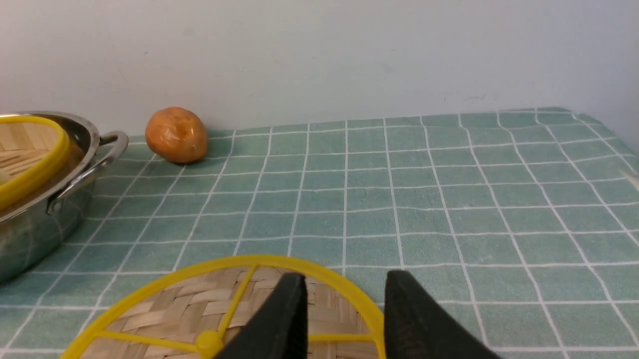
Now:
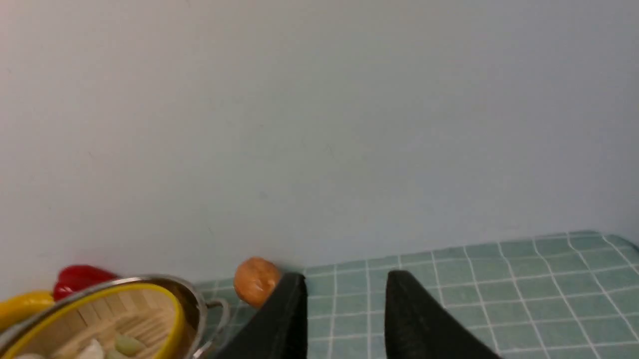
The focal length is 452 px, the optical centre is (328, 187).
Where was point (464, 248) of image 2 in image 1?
[420, 118]
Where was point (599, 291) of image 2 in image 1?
[564, 160]
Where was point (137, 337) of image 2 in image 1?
[12, 174]
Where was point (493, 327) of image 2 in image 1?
[443, 187]
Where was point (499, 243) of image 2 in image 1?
[459, 114]
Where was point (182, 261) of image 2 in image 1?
[85, 107]
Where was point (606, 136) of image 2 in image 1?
out of view
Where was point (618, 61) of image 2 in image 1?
out of view
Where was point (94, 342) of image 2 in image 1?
out of view
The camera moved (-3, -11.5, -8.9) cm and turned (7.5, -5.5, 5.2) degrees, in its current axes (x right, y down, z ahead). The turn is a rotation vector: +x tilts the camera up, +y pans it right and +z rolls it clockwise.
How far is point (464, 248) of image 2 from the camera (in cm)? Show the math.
Match in image 1: (420, 118)
Lens distortion: small
Without the rotation = (420, 118) rotated by (-7.5, 5.5, -5.2) degrees = (461, 167)
Parallax in y = 167 - 248 = -81 px
Pixels from centre = 167 - 187 = -20 px
Depth = (focal length * move down - pixels from centre * move ahead) / parallax = (452 * (-11.5) - (-20) * (-8.9)) / (-81) = (-5198 - 178) / (-81) = -5376 / (-81) = 66.4 cm
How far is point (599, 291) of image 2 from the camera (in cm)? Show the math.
Match in image 1: (564, 160)
Lens distortion: small
Without the rotation = (564, 160) rotated by (-7.5, 5.5, -5.2) degrees = (621, 195)
Parallax in y = 195 - 291 = -96 px
Pixels from centre = 195 - 187 = 8 px
Depth = (focal length * move down - pixels from centre * move ahead) / parallax = (452 * (-11.5) - 8 * (-8.9)) / (-96) = (-5198 - (-71.2)) / (-96) = -5126.8 / (-96) = 53.4 cm
